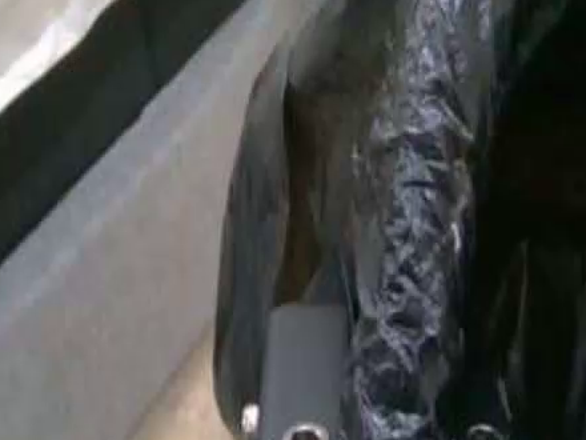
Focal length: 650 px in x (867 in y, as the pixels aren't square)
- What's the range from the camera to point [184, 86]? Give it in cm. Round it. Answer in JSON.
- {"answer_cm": 63}
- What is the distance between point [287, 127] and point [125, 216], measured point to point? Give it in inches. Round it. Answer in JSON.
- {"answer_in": 16}
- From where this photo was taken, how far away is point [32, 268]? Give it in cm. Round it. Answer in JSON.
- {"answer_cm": 46}
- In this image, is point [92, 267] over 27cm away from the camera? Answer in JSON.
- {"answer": true}
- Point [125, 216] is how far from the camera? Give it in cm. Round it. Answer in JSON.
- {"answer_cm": 53}
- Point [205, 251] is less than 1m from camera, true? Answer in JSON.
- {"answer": true}
